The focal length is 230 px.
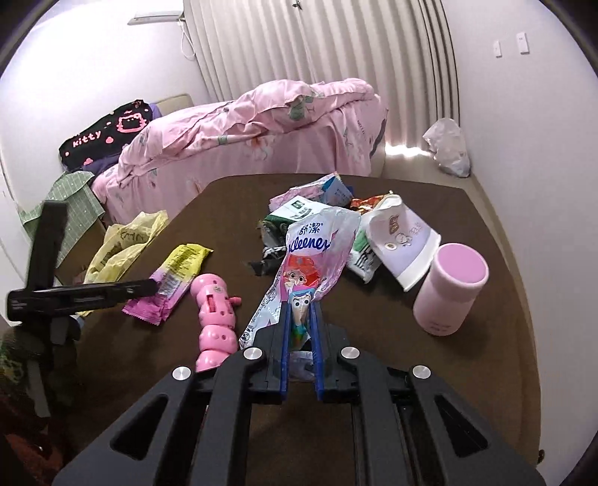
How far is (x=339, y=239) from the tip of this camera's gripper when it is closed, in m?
0.050

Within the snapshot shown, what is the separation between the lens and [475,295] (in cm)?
13.3

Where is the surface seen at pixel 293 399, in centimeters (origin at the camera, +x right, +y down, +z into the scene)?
(-0.5, 11.2, 14.9)

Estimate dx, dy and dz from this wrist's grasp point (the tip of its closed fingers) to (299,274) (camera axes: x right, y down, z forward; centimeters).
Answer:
(-0.1, -2.3, 0.5)

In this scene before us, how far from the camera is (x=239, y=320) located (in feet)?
0.690

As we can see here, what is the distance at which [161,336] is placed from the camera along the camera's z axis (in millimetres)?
198

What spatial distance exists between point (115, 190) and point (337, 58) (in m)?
2.121

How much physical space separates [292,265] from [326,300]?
94 mm

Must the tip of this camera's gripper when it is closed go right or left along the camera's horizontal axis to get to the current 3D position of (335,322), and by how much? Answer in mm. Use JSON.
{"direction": "right", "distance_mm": 31}

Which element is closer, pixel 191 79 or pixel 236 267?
pixel 236 267

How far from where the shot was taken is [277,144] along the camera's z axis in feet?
1.704

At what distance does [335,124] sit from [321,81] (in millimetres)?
1841

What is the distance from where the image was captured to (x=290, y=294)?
0.129 m

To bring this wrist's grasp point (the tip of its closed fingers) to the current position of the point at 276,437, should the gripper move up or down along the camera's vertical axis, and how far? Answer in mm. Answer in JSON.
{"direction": "down", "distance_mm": 97}

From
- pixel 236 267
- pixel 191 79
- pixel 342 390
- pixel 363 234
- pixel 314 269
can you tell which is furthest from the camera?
pixel 191 79

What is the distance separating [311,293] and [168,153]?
708 millimetres

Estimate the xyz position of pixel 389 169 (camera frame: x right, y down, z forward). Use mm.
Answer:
(696, -635, 1622)

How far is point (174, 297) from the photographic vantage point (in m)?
0.232

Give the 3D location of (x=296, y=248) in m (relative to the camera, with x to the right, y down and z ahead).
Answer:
(-0.002, -0.002, 0.139)

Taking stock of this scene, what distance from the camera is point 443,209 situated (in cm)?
31.9

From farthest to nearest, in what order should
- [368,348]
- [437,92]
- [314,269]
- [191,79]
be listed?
1. [191,79]
2. [437,92]
3. [368,348]
4. [314,269]

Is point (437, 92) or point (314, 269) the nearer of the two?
point (314, 269)

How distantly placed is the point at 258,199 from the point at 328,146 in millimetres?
244

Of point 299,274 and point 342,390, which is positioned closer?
point 342,390

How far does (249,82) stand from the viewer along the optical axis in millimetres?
2017

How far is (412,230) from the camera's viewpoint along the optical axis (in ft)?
0.762

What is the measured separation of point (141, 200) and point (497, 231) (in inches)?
72.07
